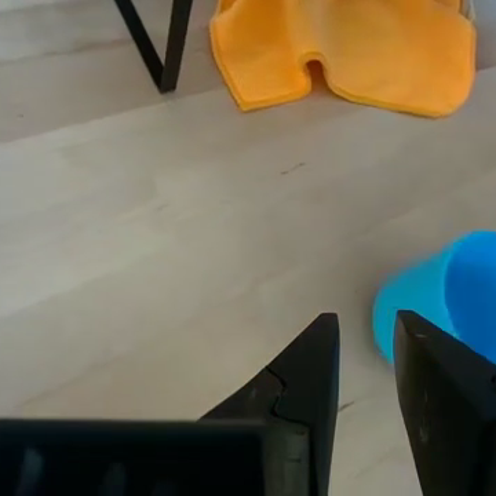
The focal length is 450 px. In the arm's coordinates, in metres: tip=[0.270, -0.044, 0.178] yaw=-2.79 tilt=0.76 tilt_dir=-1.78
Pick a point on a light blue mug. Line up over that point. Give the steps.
Light blue mug: pixel (473, 290)
Where the gripper would land: (191, 359)
Gap right in the image ≈ 0.168 m
Gap up in the image ≈ 0.046 m
Image right, in the arm's axes = (cos(yaw), sin(yaw)) = (cos(-2.79), sin(-2.79)) = (-0.939, -0.344)
Image up, in the arm's axes = (-sin(yaw), cos(yaw)) = (0.344, -0.939)
Move = gap right × image right + gap up × image up = 0.168 × (-0.939, -0.344) + 0.046 × (0.344, -0.939) = (-0.142, -0.101) m
Target = tip + move = (0.270, -0.044) + (-0.142, -0.101) = (0.128, -0.145) m
Distance to move = √((-0.142)² + (-0.101)²) = 0.174 m
Lined up before the move (within 0.02 m)? 0.174 ≥ 0.02, so no
